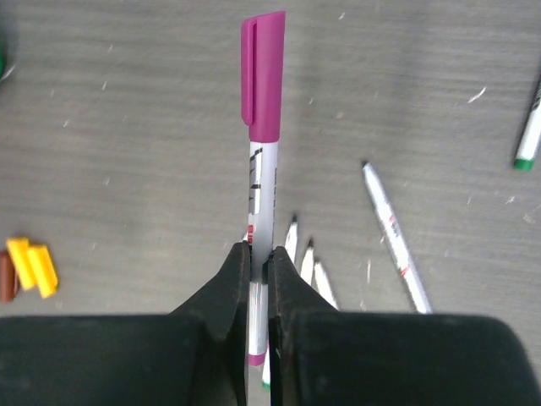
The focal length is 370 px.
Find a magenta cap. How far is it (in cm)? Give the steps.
Position in the image: (264, 27)
Endpoints: (241, 75), (282, 77)
Size in the image = √((282 − 241)² + (77 − 75)²) = 41 px
Actual size ≈ 1.3 cm
Depth = focal length × actual size ÷ size in the image = 370 × 1.3 ÷ 41 = 11.7 cm
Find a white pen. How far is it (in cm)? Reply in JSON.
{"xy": [396, 243], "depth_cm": 24.7}
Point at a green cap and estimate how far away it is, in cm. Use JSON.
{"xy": [522, 164], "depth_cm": 23.3}
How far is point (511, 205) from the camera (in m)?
0.241
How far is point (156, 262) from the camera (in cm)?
28.2
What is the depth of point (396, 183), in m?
0.249
